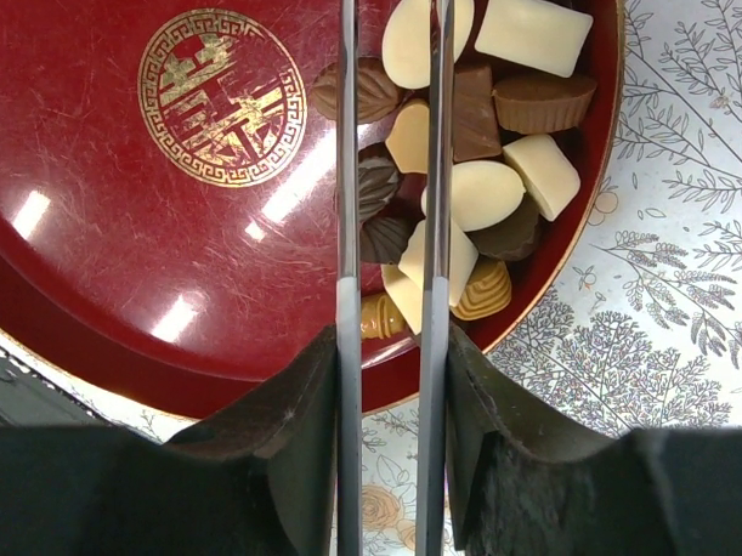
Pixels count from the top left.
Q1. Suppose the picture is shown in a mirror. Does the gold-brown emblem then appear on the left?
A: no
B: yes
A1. A

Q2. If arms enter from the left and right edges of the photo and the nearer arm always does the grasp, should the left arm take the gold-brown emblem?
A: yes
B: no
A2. A

